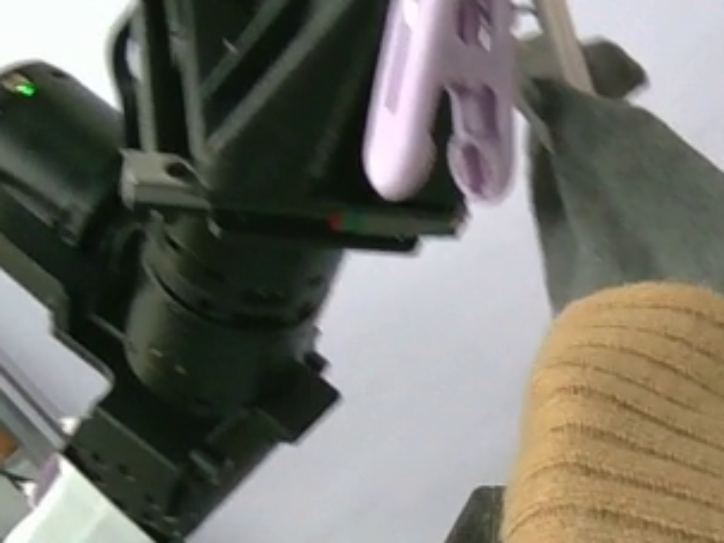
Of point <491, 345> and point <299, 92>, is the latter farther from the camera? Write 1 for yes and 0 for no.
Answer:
0
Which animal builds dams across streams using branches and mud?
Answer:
The beaver
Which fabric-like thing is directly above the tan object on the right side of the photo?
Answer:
A grey cloth
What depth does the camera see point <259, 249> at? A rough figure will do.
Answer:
Roughly 11 inches from the viewpoint.
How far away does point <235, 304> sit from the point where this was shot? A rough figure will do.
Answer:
Its depth is about 12 inches.
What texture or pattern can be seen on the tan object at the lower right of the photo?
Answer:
It has a ribbed texture with darker lines running across it.
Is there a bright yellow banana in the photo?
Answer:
No, there isn't.
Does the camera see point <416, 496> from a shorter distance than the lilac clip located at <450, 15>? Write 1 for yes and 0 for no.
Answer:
0
